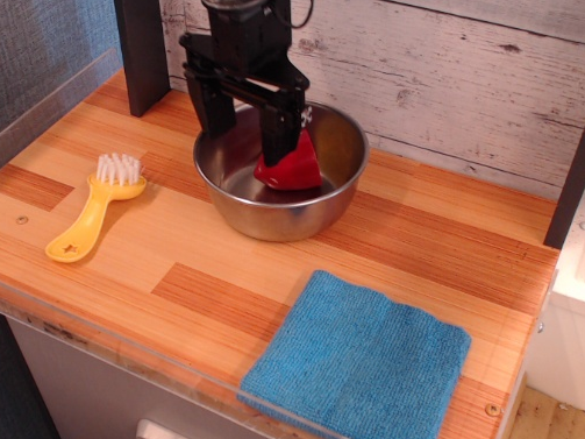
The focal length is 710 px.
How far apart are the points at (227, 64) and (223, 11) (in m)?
0.043
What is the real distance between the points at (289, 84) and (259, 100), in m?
0.033
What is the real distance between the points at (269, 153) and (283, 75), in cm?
5.4
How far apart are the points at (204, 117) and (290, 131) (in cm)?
6.2
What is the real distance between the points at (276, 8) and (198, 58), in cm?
6.8
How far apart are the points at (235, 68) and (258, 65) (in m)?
0.014
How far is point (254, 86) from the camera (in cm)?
44.8
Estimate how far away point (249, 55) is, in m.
0.420
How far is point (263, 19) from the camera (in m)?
0.416
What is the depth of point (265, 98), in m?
0.439
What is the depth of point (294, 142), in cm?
46.7
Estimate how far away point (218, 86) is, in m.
0.463
